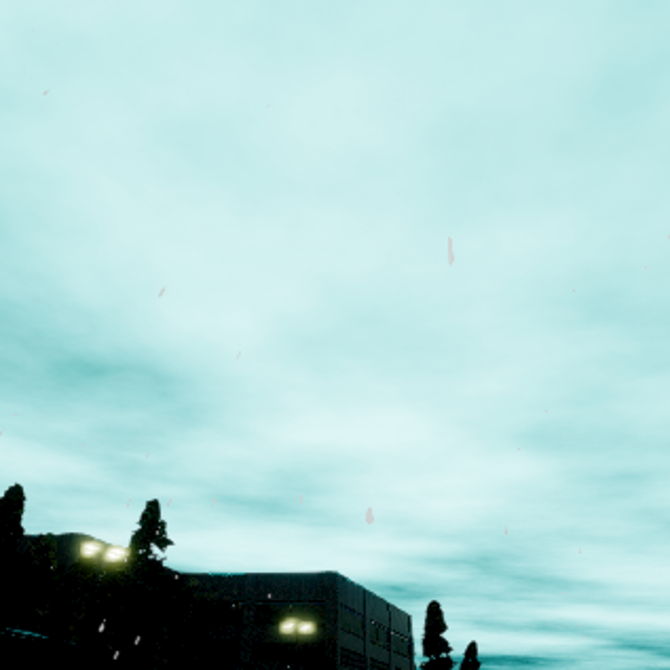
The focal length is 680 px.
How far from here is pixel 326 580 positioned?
64.3 m

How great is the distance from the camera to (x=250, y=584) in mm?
66453

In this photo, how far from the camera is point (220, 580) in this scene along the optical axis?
67.8 meters

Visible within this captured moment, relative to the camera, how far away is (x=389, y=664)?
75.0 meters

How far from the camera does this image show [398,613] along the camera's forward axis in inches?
3180

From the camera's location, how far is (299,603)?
64442mm

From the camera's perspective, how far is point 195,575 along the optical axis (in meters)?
68.9

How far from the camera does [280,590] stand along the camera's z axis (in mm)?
65516

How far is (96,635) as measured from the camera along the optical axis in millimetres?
40993
